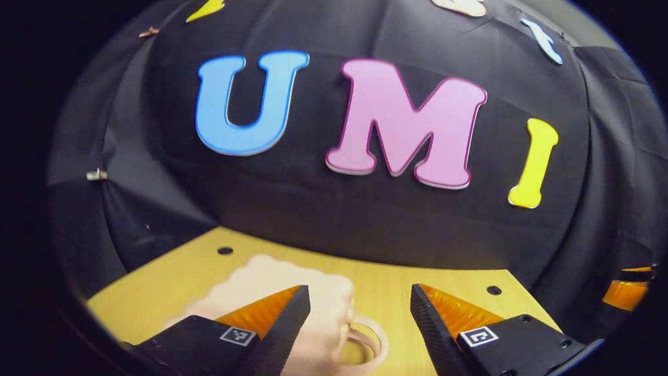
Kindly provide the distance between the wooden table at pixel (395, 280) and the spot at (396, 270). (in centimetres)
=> ~4.7 centimetres
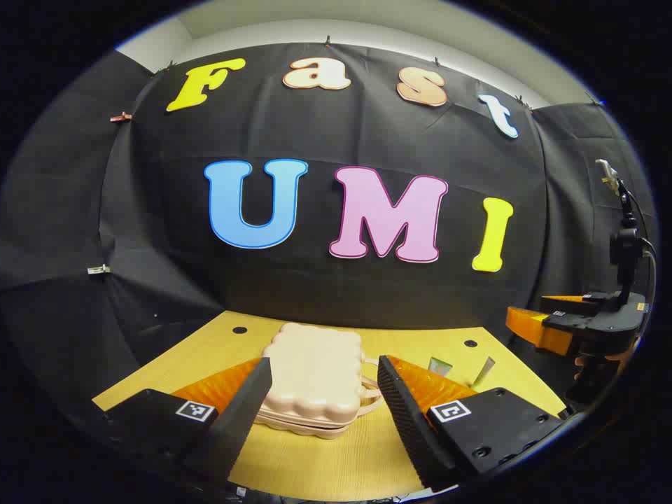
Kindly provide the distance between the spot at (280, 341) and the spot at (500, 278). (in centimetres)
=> ~83.5 centimetres
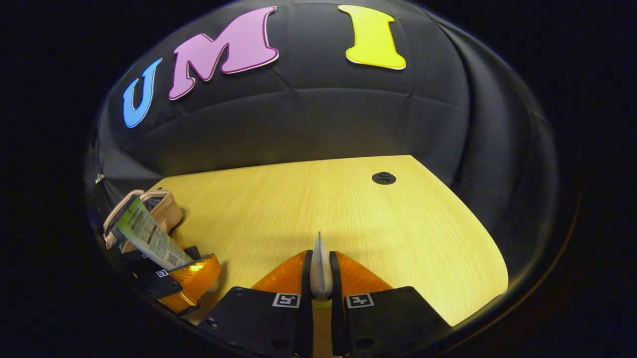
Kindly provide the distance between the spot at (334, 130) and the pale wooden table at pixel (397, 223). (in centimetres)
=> ~29.2 centimetres
